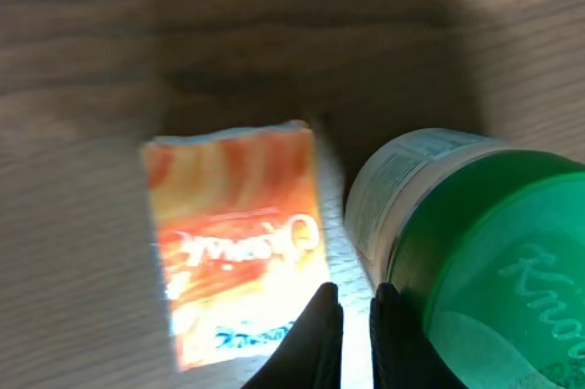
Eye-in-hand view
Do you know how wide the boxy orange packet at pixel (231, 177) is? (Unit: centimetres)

Something like 5 cm.

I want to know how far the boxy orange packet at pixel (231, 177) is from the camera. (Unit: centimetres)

That's 12 cm.

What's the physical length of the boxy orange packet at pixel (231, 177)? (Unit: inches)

close to 3 in

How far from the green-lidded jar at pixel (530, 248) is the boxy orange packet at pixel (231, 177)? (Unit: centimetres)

8 cm or so.

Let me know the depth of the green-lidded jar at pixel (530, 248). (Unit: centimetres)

I'd say 8 cm.

